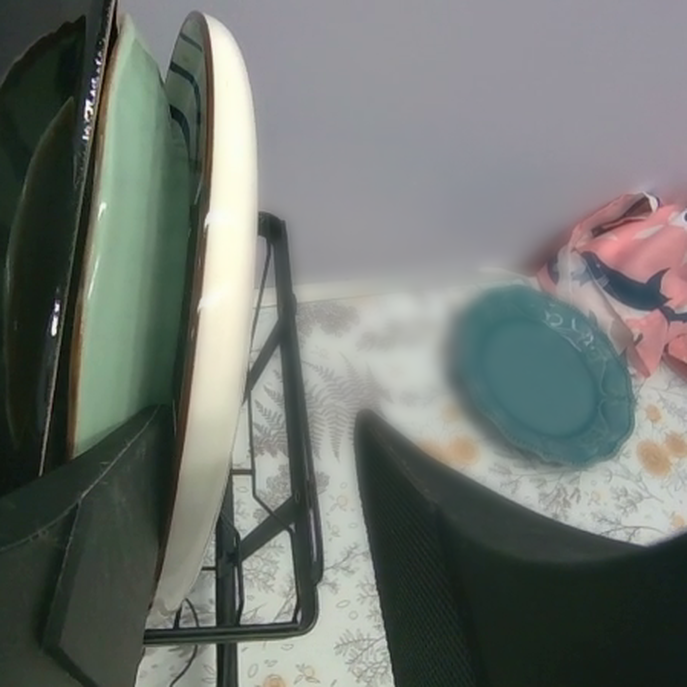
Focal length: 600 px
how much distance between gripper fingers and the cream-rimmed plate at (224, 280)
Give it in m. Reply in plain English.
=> Distance from the fingertips to the cream-rimmed plate at (224, 280): 0.042 metres.
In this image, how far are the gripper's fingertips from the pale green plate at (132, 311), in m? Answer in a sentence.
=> The pale green plate at (132, 311) lies roughly 0.042 metres from the fingertips.
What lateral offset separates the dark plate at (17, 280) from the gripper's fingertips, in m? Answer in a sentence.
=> In the left-right direction, the dark plate at (17, 280) is displaced from the claw by 0.045 metres to the left.
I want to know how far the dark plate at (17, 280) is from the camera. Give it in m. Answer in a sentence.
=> The distance between the lens and the dark plate at (17, 280) is 0.112 metres.
